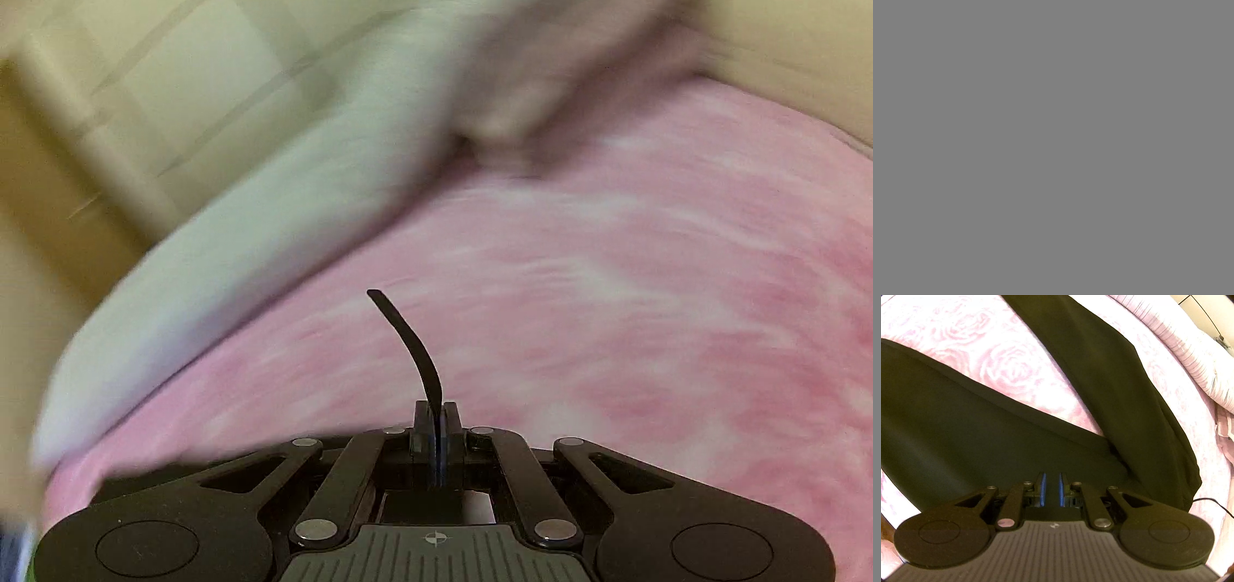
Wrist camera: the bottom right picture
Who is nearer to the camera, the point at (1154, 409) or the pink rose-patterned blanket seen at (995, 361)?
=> The pink rose-patterned blanket seen at (995, 361)
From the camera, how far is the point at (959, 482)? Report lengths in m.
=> Approx. 0.184 m
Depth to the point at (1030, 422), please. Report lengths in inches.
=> Approx. 9.1 in
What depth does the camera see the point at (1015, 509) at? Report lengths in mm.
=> Approx. 72 mm
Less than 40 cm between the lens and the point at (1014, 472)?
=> Yes
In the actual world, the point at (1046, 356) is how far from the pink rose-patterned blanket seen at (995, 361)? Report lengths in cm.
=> Approx. 8.9 cm
